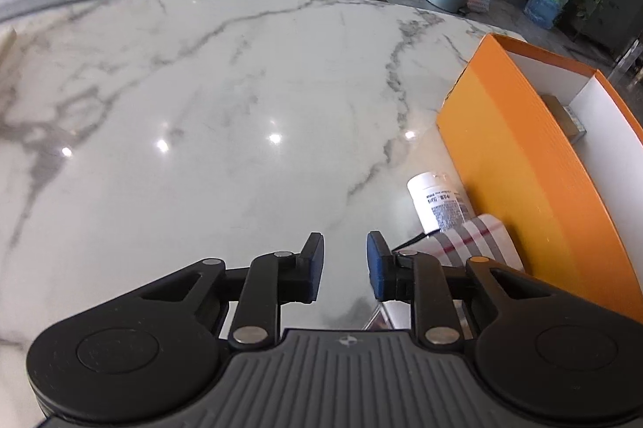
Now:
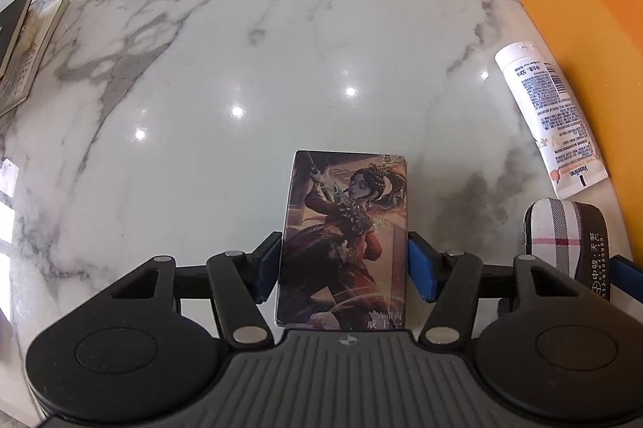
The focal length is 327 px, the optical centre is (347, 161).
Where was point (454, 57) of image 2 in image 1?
[357, 180]
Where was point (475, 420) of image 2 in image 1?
on the gripper
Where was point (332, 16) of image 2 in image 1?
[248, 124]
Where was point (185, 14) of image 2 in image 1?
[114, 94]
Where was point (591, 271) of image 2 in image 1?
hidden
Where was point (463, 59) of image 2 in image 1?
[366, 181]
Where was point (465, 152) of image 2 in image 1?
[353, 279]
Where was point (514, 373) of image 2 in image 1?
on the gripper
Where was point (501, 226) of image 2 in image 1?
hidden
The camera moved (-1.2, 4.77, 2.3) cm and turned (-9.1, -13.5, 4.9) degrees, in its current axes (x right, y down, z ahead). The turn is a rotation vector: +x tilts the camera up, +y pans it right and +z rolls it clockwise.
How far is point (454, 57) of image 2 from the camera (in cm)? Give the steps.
In image 1: (357, 180)
Lens distortion: too large to triangulate
Estimated depth ≈ 22.6 cm
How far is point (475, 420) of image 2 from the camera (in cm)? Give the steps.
In image 1: it moves with the camera, so can't triangulate
Estimated depth ≈ 3.7 cm
